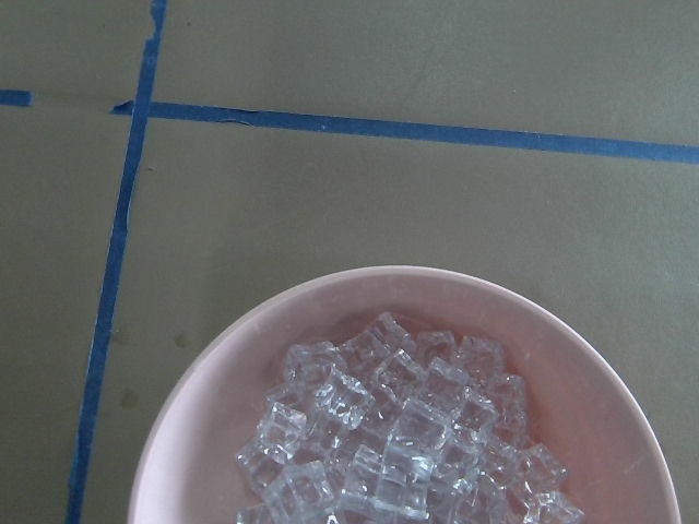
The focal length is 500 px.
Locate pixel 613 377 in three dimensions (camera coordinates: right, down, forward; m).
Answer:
(0.098, 0.043, 0.187)

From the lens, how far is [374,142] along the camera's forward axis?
12.04 inches

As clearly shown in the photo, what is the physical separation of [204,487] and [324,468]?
5.7 cm

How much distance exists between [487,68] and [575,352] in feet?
0.625

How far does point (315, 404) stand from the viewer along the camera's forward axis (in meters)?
0.244

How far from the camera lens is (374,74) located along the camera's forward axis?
31.1cm

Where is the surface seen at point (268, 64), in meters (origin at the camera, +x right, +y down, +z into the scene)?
(-0.051, -0.122, 0.314)

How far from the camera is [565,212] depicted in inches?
11.66

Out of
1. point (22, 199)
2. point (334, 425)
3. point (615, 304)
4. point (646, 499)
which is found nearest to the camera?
point (646, 499)

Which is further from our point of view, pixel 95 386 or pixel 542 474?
pixel 95 386

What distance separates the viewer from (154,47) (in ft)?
1.046

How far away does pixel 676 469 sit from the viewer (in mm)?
276

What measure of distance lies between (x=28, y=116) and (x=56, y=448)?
0.204 metres

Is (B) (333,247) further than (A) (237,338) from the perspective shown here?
Yes

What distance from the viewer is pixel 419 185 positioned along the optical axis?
0.302m

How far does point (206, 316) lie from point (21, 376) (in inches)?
4.54

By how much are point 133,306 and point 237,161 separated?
4.19 inches

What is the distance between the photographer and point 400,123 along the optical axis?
1.005 feet

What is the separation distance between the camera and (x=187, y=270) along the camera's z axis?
0.301m

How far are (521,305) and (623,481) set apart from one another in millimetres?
85

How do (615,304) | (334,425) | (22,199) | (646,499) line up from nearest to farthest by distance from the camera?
(646,499), (334,425), (615,304), (22,199)

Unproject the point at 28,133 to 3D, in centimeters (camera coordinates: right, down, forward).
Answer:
(-20.2, -7.9, 31.5)
